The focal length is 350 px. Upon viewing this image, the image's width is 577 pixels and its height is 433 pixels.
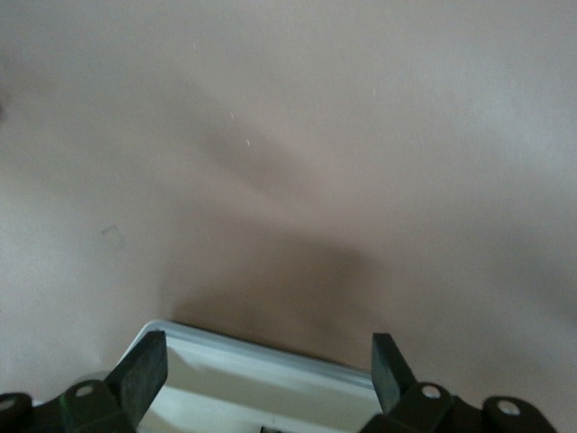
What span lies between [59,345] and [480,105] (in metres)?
0.51

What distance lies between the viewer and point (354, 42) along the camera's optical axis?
0.850ft

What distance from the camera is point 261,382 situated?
1.178 feet

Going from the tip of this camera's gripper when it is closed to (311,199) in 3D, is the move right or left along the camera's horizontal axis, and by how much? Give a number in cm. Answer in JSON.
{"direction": "right", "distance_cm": 2.8}

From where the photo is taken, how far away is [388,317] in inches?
13.62

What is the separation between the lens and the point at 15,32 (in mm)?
290

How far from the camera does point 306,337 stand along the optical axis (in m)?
0.37

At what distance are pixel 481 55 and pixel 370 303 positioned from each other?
229mm

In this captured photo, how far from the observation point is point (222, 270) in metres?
0.35

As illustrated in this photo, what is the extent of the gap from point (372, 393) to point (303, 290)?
132mm

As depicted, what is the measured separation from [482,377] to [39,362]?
52.3cm

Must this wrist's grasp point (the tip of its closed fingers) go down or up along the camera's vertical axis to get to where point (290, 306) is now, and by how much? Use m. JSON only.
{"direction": "down", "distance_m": 0.025}

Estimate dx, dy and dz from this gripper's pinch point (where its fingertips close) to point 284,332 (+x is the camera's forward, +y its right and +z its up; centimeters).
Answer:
(20.5, 0.3, -5.6)

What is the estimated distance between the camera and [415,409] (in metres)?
0.10

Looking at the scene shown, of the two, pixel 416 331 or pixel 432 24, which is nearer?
pixel 432 24

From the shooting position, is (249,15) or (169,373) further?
(169,373)

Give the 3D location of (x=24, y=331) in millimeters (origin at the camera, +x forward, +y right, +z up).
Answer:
(420, -323, -135)

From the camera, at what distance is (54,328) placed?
0.41 metres

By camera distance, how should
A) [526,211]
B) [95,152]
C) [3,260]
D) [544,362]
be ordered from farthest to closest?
[3,260] > [544,362] > [95,152] > [526,211]

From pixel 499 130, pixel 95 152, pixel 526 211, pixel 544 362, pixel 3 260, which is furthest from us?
pixel 3 260

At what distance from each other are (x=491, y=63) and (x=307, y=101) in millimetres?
137

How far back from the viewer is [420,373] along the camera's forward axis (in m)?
0.37

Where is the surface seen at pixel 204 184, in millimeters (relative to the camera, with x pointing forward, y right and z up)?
(318, -79, 33)

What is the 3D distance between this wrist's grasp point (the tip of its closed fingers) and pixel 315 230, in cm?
16.8

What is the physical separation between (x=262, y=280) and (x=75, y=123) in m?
0.23

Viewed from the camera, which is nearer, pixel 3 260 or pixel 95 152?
pixel 95 152

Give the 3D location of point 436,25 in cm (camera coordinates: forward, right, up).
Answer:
(24.8, 10.4, 13.9)
